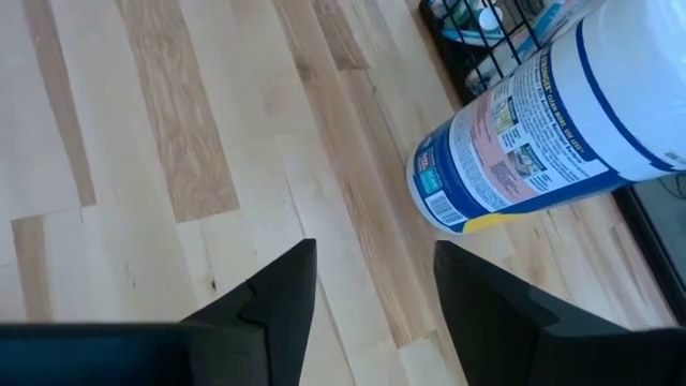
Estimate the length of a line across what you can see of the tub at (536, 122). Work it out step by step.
Actual span ≈ 9.8 cm
Edges: (536, 53), (574, 198)
Span in the image = sqrt((574 - 536)^2 + (198 - 53)^2) = 150 px
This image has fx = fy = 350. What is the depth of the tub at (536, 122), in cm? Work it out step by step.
Depth = focal length * actual span / span in the image = 350 * 9.8 / 150 = 22.9 cm
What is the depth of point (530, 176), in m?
0.230
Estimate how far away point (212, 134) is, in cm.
27.6
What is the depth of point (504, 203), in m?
0.260
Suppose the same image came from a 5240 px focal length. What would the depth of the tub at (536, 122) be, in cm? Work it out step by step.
Depth = focal length * actual span / span in the image = 5240 * 9.8 / 150 = 342.3 cm
